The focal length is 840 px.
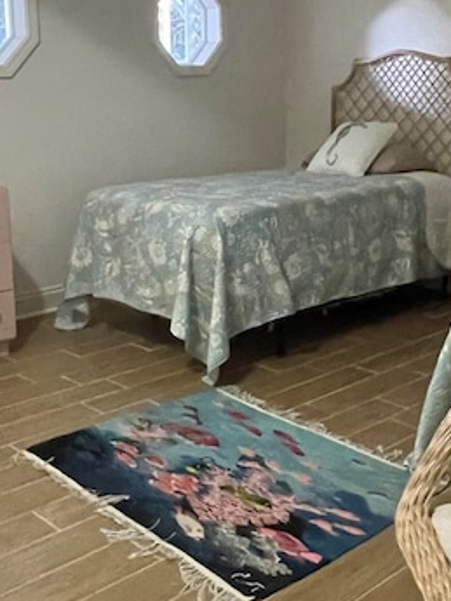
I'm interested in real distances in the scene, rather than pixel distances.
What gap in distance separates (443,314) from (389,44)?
1663 mm

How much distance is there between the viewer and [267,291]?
363 cm

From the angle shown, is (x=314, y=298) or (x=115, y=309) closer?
(x=314, y=298)

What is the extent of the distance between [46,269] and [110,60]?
1.18m

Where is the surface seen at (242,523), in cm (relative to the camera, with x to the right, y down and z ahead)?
(5, 64, 245)

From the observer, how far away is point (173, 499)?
101 inches

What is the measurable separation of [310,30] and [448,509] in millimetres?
4204

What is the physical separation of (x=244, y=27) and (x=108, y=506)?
351cm

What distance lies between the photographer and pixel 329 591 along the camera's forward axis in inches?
84.8

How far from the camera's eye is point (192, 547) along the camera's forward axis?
2.33 m

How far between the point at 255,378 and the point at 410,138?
208 cm

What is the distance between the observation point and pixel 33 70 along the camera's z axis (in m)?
4.23

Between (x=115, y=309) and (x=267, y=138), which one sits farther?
(x=267, y=138)

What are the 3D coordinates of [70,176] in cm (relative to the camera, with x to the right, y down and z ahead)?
(-83, -66, 450)

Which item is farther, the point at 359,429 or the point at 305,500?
the point at 359,429

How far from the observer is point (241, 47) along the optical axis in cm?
515

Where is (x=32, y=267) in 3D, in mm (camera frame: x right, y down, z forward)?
(-1011, -177, 4437)

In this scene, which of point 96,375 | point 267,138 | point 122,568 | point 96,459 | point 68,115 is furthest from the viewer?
point 267,138

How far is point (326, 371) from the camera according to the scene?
365 cm

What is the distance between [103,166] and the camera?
4618 millimetres

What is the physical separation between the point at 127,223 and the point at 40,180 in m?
0.76

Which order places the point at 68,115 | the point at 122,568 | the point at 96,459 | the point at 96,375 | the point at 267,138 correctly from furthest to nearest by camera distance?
the point at 267,138 → the point at 68,115 → the point at 96,375 → the point at 96,459 → the point at 122,568

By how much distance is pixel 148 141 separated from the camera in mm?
4791
